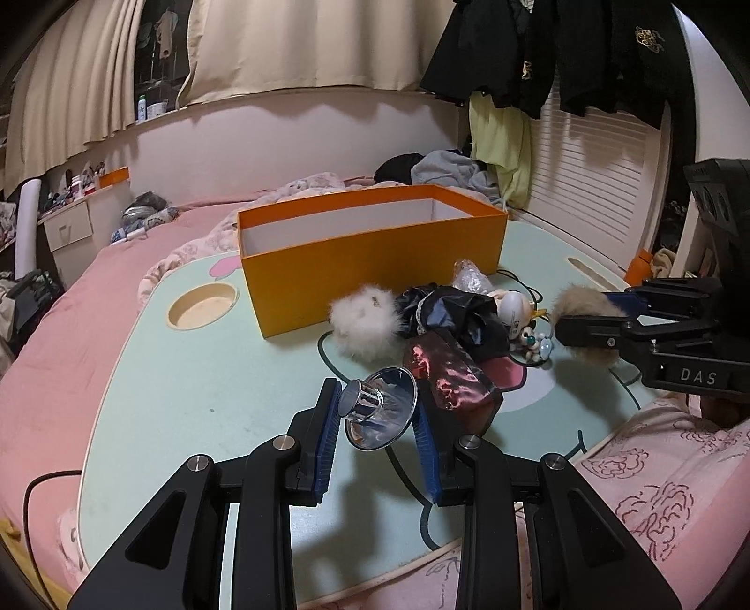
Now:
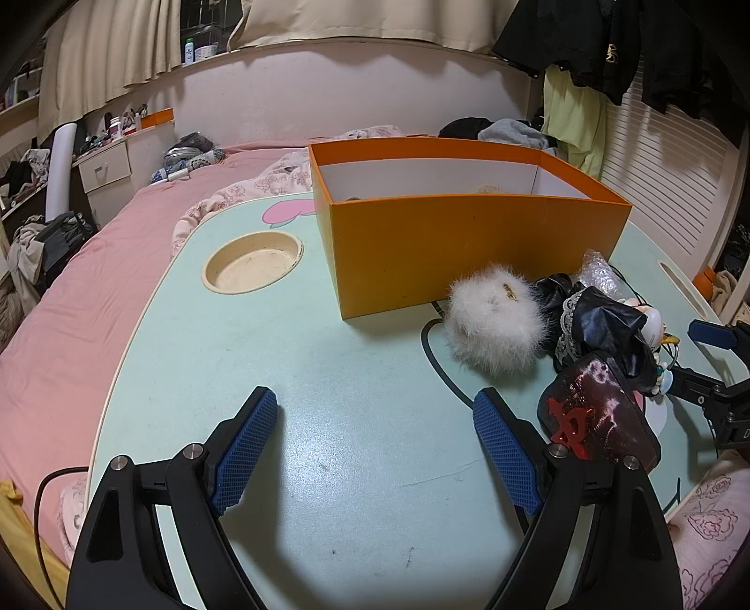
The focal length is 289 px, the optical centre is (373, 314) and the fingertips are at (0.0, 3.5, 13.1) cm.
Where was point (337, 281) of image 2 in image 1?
[254, 312]
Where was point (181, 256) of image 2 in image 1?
[147, 310]
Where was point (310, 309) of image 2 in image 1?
[241, 334]
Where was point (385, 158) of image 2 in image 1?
[297, 216]
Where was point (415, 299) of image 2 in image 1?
[314, 318]
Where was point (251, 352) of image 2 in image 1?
[202, 367]
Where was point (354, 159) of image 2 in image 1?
[272, 220]
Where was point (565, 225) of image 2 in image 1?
[443, 243]
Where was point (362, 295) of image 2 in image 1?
[276, 320]
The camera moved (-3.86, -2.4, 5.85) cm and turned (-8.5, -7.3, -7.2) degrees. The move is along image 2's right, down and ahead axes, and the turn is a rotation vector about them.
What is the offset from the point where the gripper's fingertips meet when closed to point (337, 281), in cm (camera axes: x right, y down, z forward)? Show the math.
In image 1: (254, 312)
Lens distortion: too large to triangulate
Estimated depth: about 13.6 cm
Right of the camera = (x - centre x) * depth / focal length = (337 - 373) * 13.6 / 289 = -1.7 cm
Down from the camera = (y - centre y) * depth / focal length = (281 - 314) * 13.6 / 289 = -1.6 cm
Offset = (right, down, depth) - fingertips = (-1.7, -1.6, 13.6) - (0.0, 3.5, 13.1) = (-1.7, -5.1, 0.5) cm
Is that point where the fingertips would close? no
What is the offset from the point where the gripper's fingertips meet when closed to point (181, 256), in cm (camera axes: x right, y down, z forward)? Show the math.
In image 1: (147, 310)
Lens distortion: too large to triangulate
Estimated depth: about 20.6 cm
Right of the camera: about -16.6 cm
Down from the camera: about -5.0 cm
Offset = (right, down, depth) - fingertips = (-16.6, -5.0, 20.6) - (0.0, 3.5, 13.1) = (-16.6, -8.5, 7.5) cm
Is that point where the fingertips would close? no
